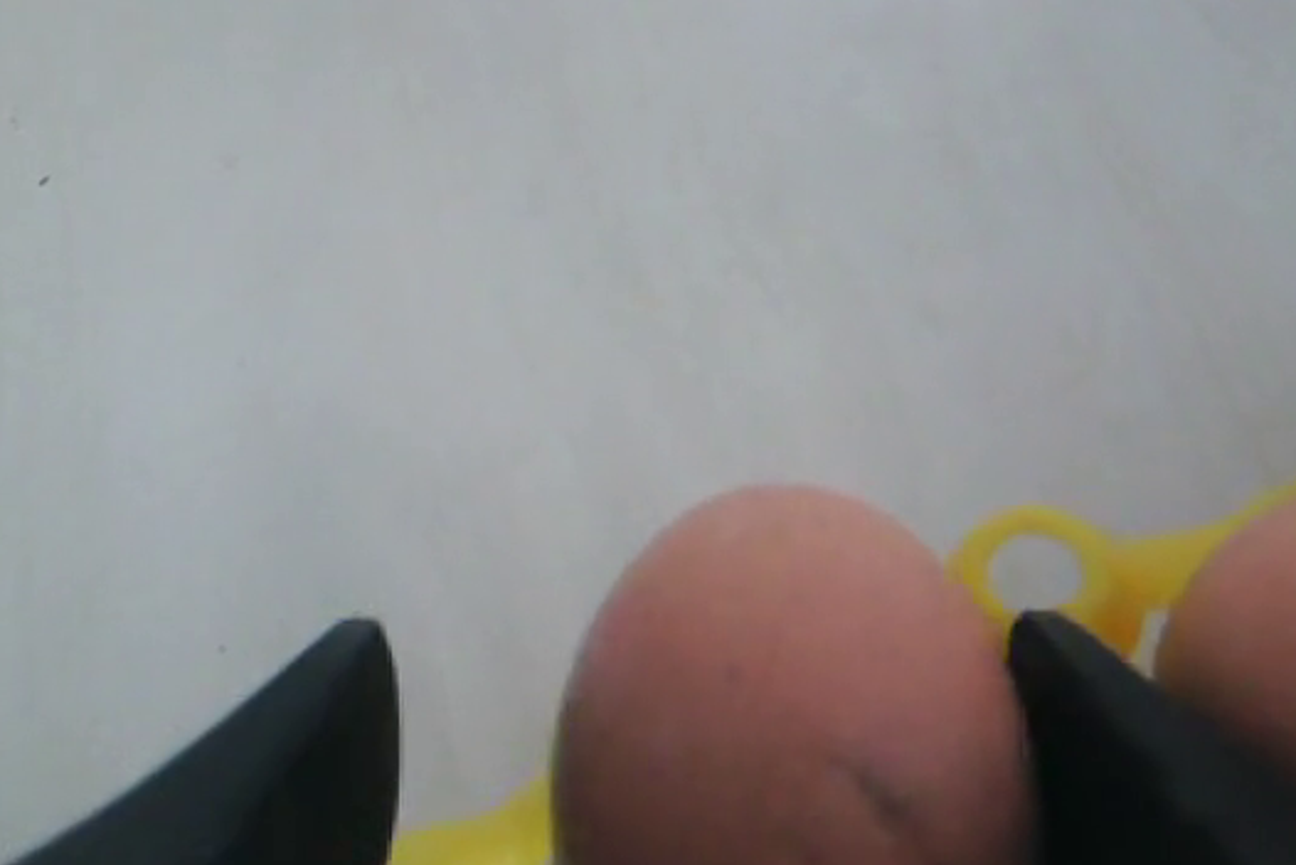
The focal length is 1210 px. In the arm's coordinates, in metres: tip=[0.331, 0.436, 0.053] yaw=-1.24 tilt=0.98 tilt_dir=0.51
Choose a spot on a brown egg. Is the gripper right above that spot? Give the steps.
Brown egg: at (794, 760)
Where the gripper would land: (698, 699)
Error right in the image ≈ 0.013 m
Error up in the image ≈ -0.013 m
Image right, in the arm's axes = (cos(yaw), sin(yaw)) = (cos(-1.24), sin(-1.24)) = (0.325, -0.946)
Image up, in the arm's axes = (-sin(yaw), cos(yaw)) = (0.946, 0.325)
Move = error right × image right + error up × image up = 0.013 × (0.325, -0.946) + (-0.013) × (0.946, 0.325) = (-0.008, -0.017) m
Target = tip + move = (0.331, 0.436) + (-0.008, -0.017) = (0.323, 0.419) m
Length of the move = √((-0.008)² + (-0.017)²) = 0.019 m
Lined up (within 0.02 m)? 0.019 < 0.02, so yes
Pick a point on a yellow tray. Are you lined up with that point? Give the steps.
Yellow tray: at (1040, 565)
Where the gripper would land: (698, 699)
Error right in the image ≈ 0.039 m
Error up in the image ≈ 0.035 m
Image right, in the arm's axes = (cos(yaw), sin(yaw)) = (cos(-1.24), sin(-1.24)) = (0.325, -0.946)
Image up, in the arm's axes = (-sin(yaw), cos(yaw)) = (0.946, 0.325)
Move = error right × image right + error up × image up = 0.039 × (0.325, -0.946) + 0.035 × (0.946, 0.325) = (0.046, -0.026) m
Target = tip + move = (0.331, 0.436) + (0.046, -0.026) = (0.377, 0.410) m
Length of the move = √(0.046² + (-0.026)²) = 0.053 m
Lined up (within 0.02 m)? 0.053 ≥ 0.02, so no
